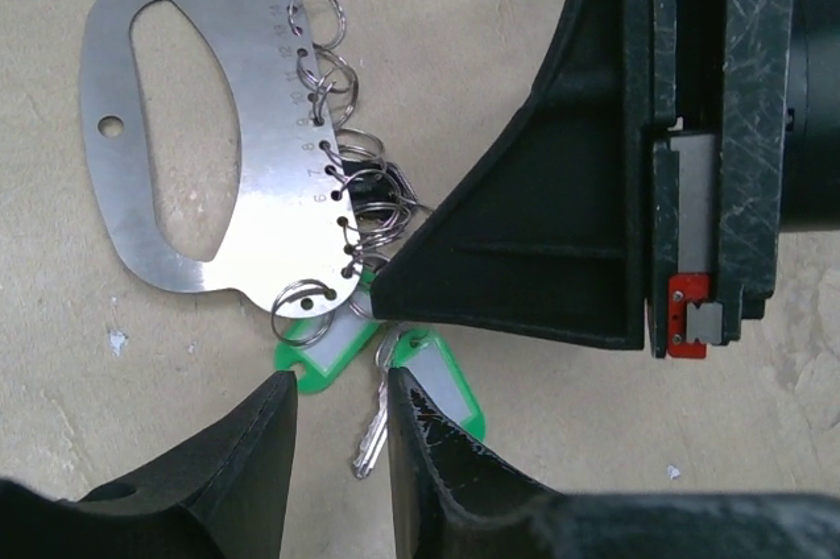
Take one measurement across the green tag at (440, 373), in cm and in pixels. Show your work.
Real span ~ 3.8 cm
Edges: (402, 338), (480, 410)
Span in pixels = sqrt((480 - 402)**2 + (410 - 338)**2) = 106 px
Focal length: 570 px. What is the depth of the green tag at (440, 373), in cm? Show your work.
Distance from the camera = focal length * real span / span in pixels = 570 * 3.8 / 106 = 20.4 cm
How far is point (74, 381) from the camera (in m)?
0.168
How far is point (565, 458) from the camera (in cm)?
20.9
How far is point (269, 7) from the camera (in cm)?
21.8
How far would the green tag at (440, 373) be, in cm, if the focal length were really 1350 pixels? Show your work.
Distance from the camera = focal length * real span / span in pixels = 1350 * 3.8 / 106 = 48.4 cm
